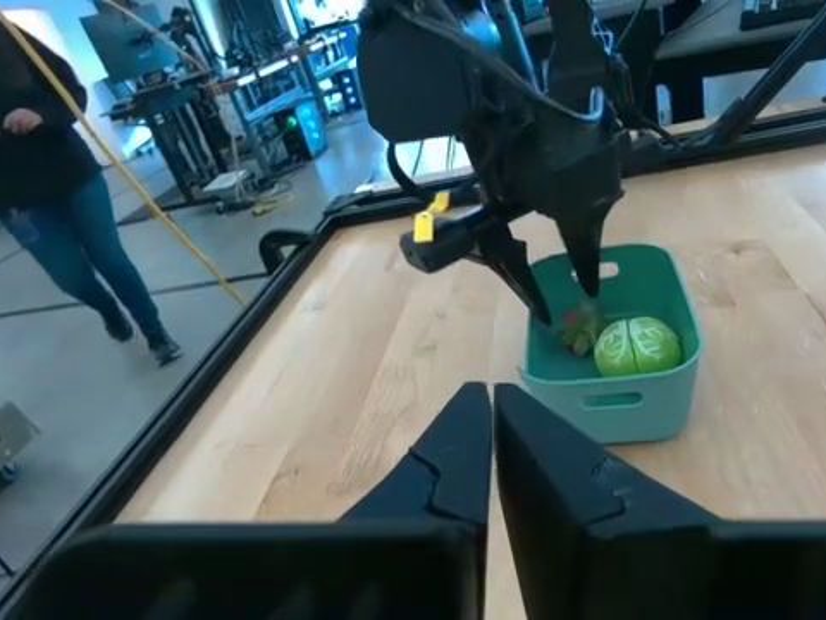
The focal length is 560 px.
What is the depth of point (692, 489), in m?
0.293
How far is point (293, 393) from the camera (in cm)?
46.4
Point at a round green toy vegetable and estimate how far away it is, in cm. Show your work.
Location: (639, 341)
Opposite edges: (594, 351), (679, 340)
Span in the image = √((679 - 594)² + (351 - 340)²) = 86 px
Actual span ≈ 5.2 cm
Distance = focal length · actual span / span in the image = 560 · 5.2 / 86 = 33.9 cm
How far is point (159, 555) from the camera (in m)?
0.035
